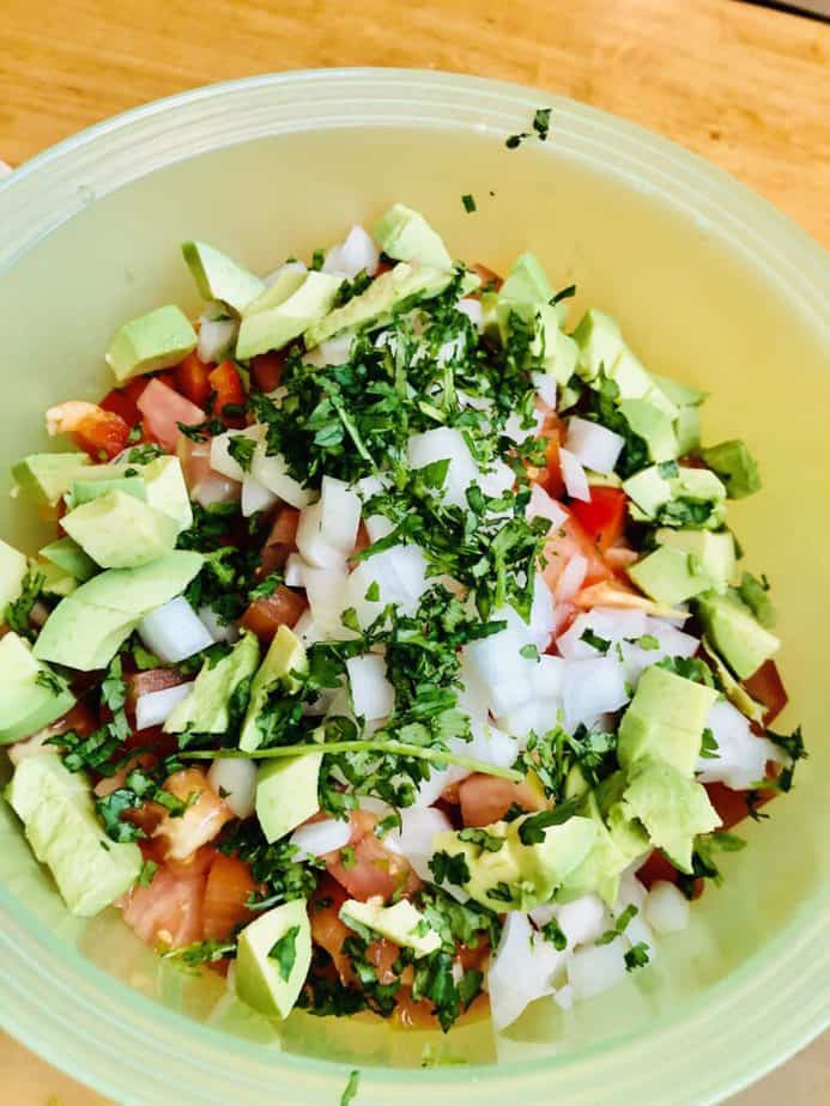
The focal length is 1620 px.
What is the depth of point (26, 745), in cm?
34.0
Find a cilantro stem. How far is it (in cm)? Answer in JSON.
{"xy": [361, 748], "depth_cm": 32.4}
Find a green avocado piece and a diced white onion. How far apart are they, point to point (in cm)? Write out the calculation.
Green avocado piece: at (111, 611), depth ≈ 33.4 cm
Diced white onion: at (174, 631), depth ≈ 34.2 cm
Difference across the image ≈ 1.3 cm
Depth difference = 34.2 − 33.4 = 0.8 cm
Straight-line distance = √(difference across the image² + depth difference²) = √(1.3² + 0.8²) = 1.5 cm
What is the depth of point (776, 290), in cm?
38.6
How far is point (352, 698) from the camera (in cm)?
33.3
